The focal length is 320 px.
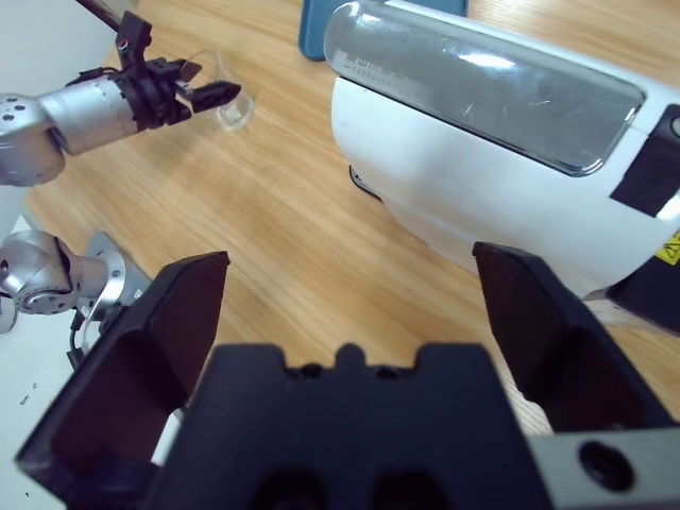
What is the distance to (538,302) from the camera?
8.2cm

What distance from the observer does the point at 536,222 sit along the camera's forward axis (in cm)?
16.2

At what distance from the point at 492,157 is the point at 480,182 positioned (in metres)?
0.014

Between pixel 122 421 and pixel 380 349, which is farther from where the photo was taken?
pixel 380 349

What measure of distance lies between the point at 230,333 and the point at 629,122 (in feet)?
1.501

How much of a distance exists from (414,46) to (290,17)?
457 millimetres

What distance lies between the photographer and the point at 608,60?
341mm

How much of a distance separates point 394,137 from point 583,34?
354mm

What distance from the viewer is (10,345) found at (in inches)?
25.05

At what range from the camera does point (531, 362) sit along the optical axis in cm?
8.4

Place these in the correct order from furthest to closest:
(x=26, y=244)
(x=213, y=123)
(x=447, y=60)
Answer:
(x=213, y=123)
(x=26, y=244)
(x=447, y=60)

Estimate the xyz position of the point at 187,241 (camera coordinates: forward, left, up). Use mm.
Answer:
(503, 257, 44)

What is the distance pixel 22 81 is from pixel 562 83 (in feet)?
3.129

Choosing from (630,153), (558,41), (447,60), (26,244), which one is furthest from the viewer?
(26,244)

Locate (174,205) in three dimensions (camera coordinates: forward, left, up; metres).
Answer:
(0.524, 0.289, 0.106)

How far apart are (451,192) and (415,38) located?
0.279ft

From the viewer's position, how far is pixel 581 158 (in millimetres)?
139

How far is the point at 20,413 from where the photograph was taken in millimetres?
593

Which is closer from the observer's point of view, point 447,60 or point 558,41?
point 447,60

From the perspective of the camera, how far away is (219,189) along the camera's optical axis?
1.629 feet

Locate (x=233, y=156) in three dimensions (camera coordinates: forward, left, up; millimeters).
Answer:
(497, 182, 178)

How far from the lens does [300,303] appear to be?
420mm

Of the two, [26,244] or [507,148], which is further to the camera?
[26,244]
